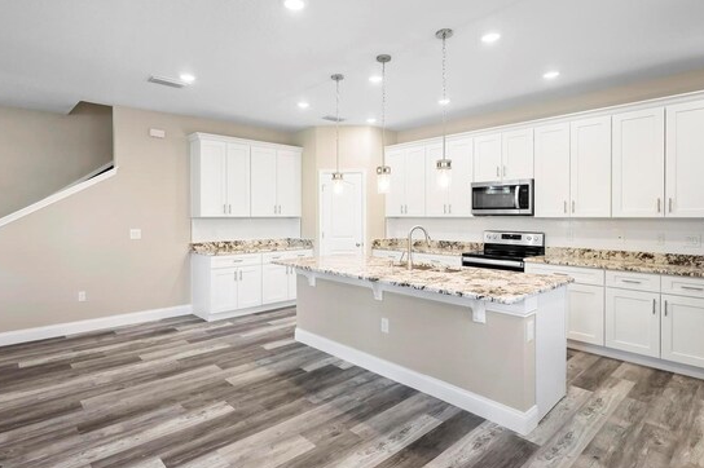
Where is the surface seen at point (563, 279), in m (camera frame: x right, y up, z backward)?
(1.55, -0.33, -2.98)

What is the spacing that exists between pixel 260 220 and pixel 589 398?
191 inches

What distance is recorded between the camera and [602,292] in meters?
4.03

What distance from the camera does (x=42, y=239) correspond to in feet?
14.9

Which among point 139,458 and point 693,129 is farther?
point 693,129

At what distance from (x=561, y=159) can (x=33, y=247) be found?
20.3ft

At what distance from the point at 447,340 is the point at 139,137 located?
467cm

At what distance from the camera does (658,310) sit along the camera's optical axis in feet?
12.2

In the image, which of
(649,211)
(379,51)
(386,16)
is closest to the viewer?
(386,16)

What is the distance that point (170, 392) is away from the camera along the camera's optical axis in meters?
3.22

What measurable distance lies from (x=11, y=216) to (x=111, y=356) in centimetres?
207

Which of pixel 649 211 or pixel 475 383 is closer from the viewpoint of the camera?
pixel 475 383

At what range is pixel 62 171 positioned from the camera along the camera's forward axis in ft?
18.0

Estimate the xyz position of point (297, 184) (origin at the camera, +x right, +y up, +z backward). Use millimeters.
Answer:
(-915, 829, -6466)

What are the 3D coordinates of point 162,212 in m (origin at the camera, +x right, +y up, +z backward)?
(-2.65, 0.30, -5.42)

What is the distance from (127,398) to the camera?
3.09 meters

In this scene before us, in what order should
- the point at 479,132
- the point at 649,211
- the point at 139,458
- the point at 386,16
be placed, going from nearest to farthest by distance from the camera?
the point at 139,458 < the point at 386,16 < the point at 649,211 < the point at 479,132

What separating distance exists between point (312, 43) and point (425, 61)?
1.09 metres

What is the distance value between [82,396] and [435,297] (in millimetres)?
2900

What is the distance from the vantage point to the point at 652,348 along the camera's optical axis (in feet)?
12.3

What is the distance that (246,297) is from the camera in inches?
221

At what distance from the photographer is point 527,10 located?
2.76 m

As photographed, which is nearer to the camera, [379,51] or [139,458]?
[139,458]
